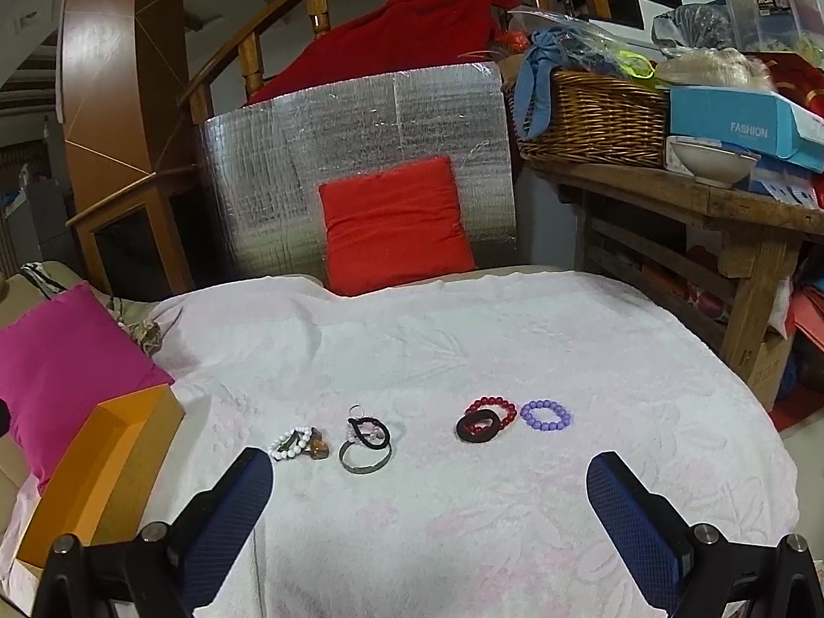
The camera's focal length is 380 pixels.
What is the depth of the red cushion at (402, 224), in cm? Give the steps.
Real span ≈ 39.4 cm
Endpoints: (327, 240), (460, 212)
Span in pixels = √((460 - 327)² + (240 - 212)²) = 136 px
Depth = focal length · real span / span in pixels = 380 · 39.4 / 136 = 110.1 cm
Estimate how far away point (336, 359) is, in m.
0.63
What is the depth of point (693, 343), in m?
0.52
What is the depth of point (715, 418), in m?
0.37
